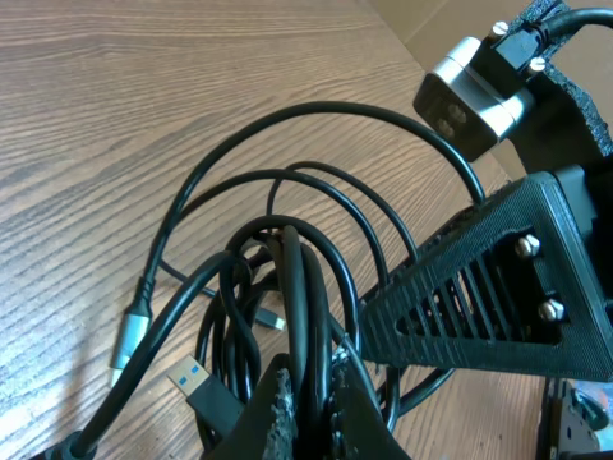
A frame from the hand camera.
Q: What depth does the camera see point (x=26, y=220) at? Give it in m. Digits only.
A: 0.254
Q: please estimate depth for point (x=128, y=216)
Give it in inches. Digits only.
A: 11.6
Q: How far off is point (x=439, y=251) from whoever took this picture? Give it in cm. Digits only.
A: 13.4
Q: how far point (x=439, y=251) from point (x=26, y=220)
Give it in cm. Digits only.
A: 24.5
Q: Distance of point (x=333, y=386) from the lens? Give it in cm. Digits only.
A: 8.1
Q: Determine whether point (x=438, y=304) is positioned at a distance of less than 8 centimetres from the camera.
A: no
